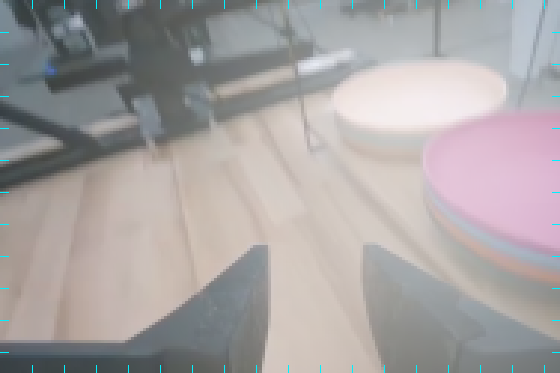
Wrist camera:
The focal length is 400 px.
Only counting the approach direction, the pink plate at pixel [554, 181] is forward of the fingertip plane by 21cm.
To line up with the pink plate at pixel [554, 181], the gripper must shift right.
